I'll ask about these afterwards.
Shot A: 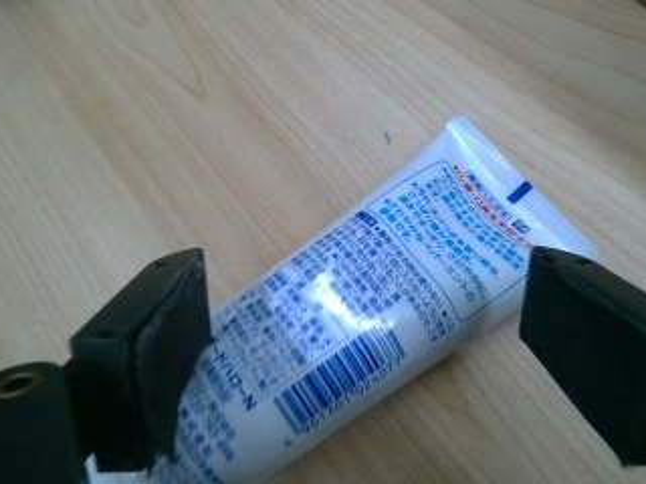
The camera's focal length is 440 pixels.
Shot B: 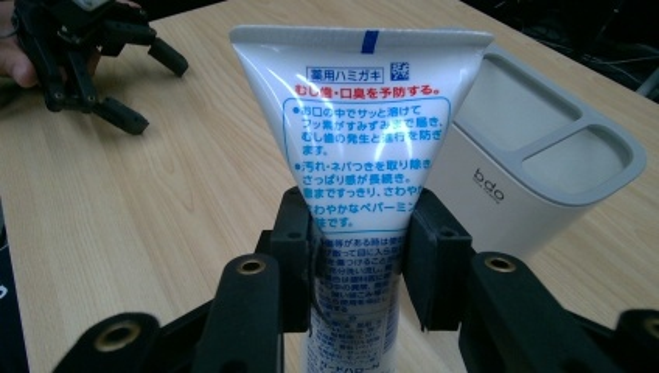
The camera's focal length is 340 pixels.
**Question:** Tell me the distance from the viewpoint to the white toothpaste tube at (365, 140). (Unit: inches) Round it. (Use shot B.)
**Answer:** 3in.

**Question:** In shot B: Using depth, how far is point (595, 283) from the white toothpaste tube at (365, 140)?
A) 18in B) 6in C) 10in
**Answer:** C) 10in

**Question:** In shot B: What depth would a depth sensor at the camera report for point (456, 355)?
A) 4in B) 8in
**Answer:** B) 8in

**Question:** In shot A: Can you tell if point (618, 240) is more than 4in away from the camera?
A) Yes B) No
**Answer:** A) Yes

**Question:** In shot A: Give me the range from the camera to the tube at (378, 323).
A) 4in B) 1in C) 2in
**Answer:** A) 4in

